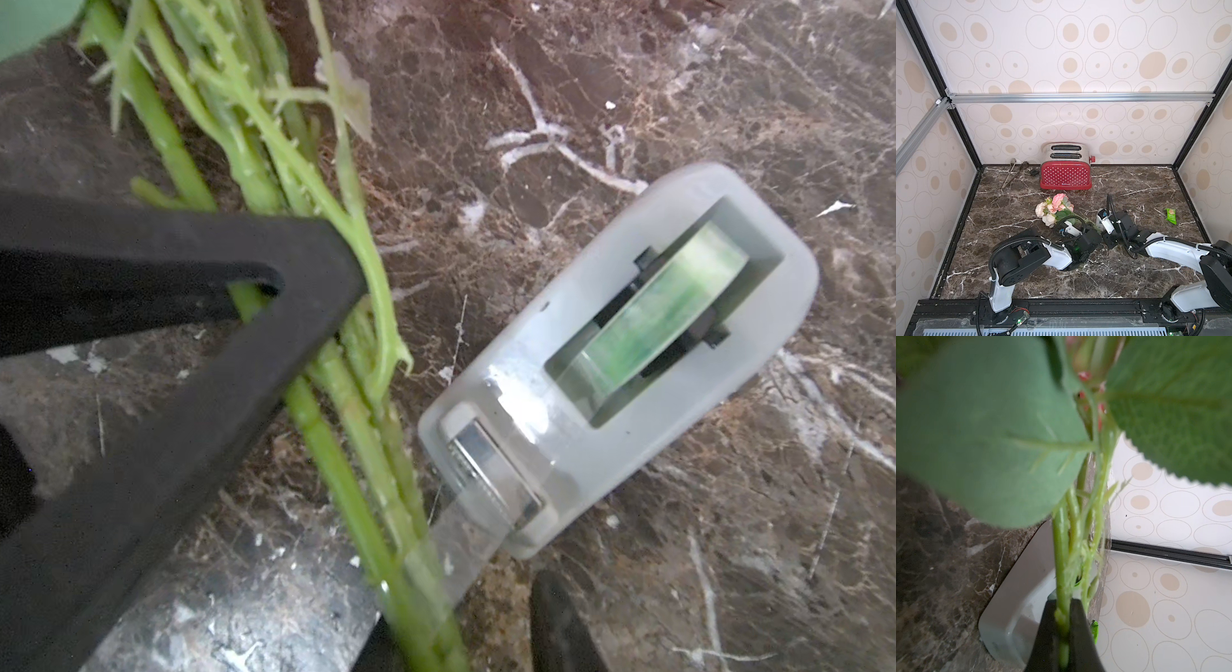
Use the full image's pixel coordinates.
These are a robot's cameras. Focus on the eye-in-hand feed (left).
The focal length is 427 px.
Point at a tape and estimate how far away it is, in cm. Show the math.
Pixel: (779, 318)
Opposite edges: (521, 313), (655, 455)
Size in the image = √((655 − 521)² + (455 − 313)²) = 195 px
Actual size ≈ 5.1 cm
Distance = focal length × actual size ÷ size in the image = 427 × 5.1 ÷ 195 = 11.2 cm
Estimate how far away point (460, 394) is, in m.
0.12
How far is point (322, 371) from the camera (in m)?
0.08
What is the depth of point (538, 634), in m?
0.09
